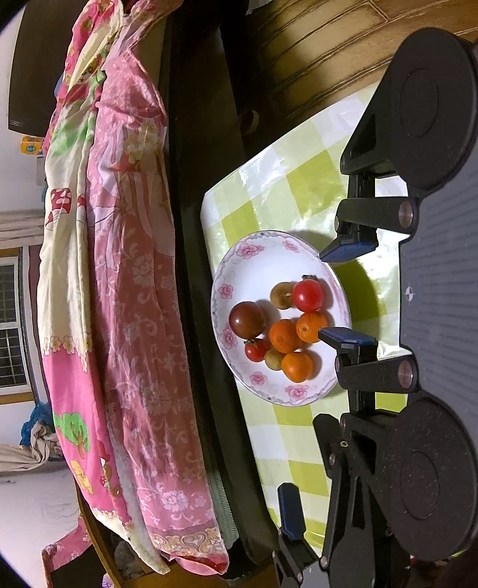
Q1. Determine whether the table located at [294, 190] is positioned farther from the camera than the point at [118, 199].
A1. No

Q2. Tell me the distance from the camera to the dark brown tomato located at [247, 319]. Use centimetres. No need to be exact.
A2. 29 cm

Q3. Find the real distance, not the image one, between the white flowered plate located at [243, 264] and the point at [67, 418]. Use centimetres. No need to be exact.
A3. 38 cm

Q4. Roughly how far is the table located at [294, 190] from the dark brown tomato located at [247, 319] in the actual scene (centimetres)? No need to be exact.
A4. 15 cm

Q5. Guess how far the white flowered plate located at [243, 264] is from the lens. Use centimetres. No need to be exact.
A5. 31 cm

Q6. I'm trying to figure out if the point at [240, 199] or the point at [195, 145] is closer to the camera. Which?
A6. The point at [240, 199]

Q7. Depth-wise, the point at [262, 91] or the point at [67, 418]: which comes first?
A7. The point at [67, 418]

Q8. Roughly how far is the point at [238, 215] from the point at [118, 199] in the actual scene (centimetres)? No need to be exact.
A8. 17 cm

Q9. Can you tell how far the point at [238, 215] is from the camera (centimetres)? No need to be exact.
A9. 33 cm

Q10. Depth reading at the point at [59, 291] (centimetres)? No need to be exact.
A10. 32 cm

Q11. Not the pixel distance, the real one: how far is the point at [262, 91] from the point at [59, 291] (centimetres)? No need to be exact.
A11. 75 cm

